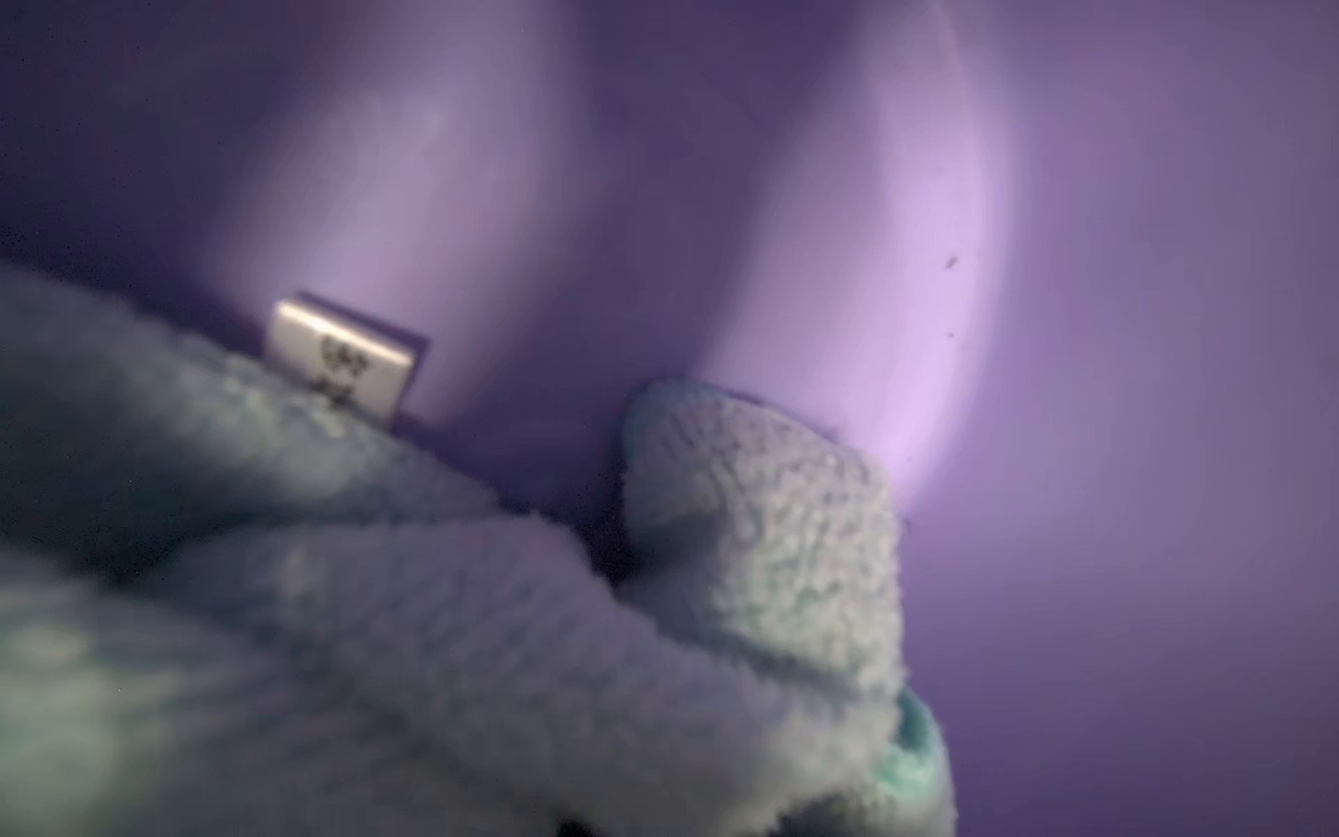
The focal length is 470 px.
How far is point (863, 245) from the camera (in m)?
0.08
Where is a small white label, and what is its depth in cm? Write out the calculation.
Location: (341, 363)
Opposite edges: (321, 391), (352, 323)
Apparent size = sqrt((352 - 321)**2 + (391 - 323)**2) = 75 px
Real size ~ 1.0 cm
Depth = focal length * real size / apparent size = 470 * 1.0 / 75 = 6.3 cm
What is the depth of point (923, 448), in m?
0.10
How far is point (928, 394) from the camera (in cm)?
9.6
